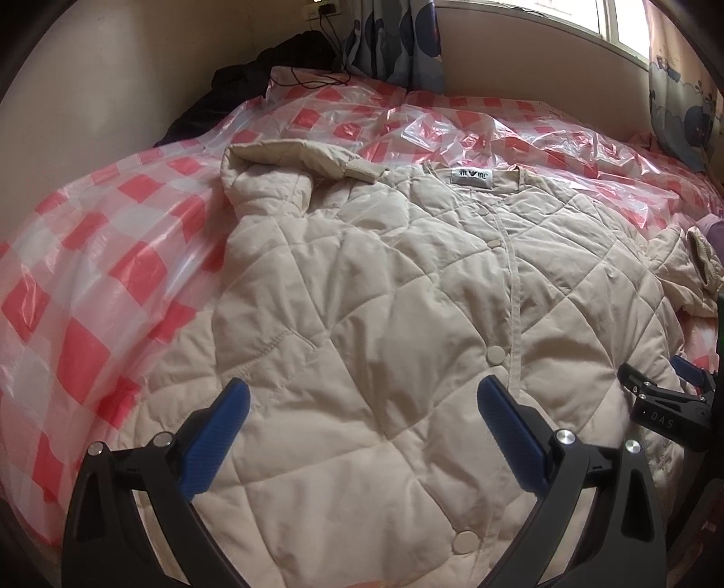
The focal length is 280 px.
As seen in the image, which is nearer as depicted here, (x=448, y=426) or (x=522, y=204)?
(x=448, y=426)

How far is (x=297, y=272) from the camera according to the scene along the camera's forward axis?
0.782 feet

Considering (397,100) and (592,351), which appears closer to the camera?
(592,351)

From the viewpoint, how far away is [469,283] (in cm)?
21.0

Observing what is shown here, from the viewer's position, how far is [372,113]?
23.20 inches

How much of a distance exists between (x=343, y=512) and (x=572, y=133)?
2.747 ft

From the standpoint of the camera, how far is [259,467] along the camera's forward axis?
134 mm

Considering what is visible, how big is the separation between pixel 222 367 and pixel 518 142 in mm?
635

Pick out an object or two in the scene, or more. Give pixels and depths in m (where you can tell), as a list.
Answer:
- beige quilted jacket (362, 289): 0.222 m
- red-and-white checked plastic sheet (91, 271)

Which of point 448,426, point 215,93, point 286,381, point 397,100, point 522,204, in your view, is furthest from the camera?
point 397,100

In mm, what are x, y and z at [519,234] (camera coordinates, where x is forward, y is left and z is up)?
(273, -176, 77)

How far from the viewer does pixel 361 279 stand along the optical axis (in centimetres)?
22.6

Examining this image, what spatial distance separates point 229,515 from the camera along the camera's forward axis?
110 millimetres

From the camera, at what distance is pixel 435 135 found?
510 millimetres

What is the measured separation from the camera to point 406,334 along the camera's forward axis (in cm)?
18.9

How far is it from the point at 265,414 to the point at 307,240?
0.552 feet

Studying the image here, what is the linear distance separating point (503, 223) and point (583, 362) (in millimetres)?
194

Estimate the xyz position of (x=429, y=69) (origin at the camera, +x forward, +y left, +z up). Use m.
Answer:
(0.617, -0.205, 0.719)
